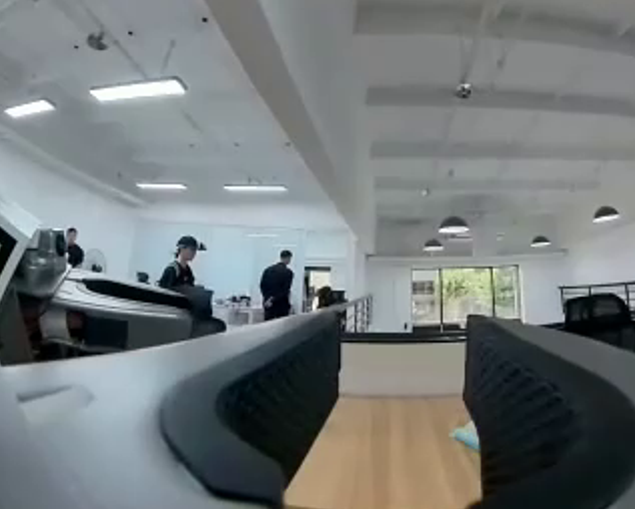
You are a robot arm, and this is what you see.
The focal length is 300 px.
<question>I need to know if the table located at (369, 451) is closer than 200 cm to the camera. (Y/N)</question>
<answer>Y.</answer>
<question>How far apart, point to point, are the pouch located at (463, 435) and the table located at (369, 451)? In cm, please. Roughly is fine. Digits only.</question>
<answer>29</answer>
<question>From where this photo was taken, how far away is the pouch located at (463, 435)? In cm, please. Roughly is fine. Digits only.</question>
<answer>86</answer>
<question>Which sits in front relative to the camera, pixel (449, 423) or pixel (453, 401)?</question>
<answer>pixel (449, 423)</answer>
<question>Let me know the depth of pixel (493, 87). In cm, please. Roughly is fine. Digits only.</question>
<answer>303</answer>
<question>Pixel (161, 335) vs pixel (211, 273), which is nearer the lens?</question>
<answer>pixel (161, 335)</answer>
